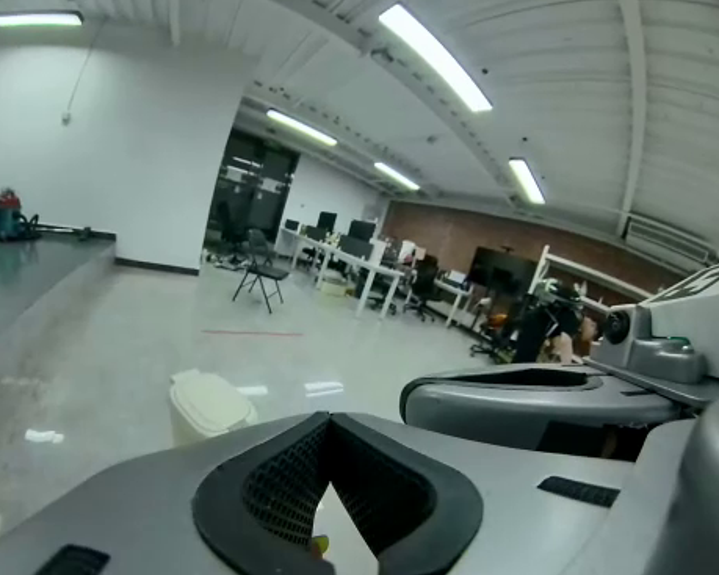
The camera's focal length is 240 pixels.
How much depth separates the spot at (152, 227) from the spot at (368, 318)? Roughly is fine. -> 122 cm
Between the spot at (213, 240) and the spot at (180, 392), which is further from where the shot was taken? -> the spot at (213, 240)
I want to know how far the spot at (434, 193) is from the camera. Roughly is fine. -> 548 cm
